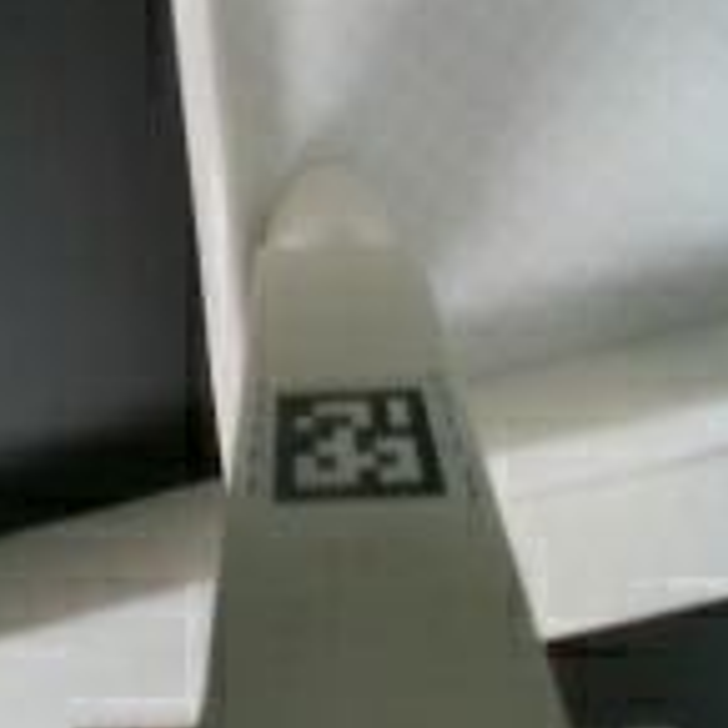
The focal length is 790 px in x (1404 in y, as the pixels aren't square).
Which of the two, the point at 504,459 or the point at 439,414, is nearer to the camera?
the point at 439,414

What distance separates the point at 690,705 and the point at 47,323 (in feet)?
0.58

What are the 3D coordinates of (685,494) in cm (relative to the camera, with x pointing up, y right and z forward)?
(-1.6, 6.9, 17.6)

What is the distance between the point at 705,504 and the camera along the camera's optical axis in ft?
0.58

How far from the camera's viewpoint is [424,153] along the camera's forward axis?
0.18 meters

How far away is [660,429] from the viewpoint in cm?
17.2

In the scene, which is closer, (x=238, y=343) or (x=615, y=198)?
(x=238, y=343)

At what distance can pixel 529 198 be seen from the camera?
189 millimetres

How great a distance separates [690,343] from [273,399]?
12.6 centimetres

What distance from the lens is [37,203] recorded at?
0.18 metres

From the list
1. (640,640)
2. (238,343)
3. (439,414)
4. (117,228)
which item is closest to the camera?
(439,414)

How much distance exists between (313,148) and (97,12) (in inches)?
2.00

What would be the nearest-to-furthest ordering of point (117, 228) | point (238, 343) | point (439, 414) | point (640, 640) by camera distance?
point (439, 414) → point (238, 343) → point (117, 228) → point (640, 640)

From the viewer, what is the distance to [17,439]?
0.19 m

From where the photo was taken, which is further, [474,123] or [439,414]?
[474,123]

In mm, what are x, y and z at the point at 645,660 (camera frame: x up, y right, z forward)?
(-45, 75, 218)

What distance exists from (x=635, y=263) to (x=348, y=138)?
7.1 centimetres

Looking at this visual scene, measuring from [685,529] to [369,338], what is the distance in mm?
99

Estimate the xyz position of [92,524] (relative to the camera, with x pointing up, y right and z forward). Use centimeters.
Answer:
(-2.2, -6.5, 18.8)

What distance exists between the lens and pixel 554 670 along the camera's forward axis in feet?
0.71

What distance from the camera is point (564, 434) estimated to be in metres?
0.17

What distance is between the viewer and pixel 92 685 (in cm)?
16.5

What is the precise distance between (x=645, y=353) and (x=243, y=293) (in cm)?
9.4
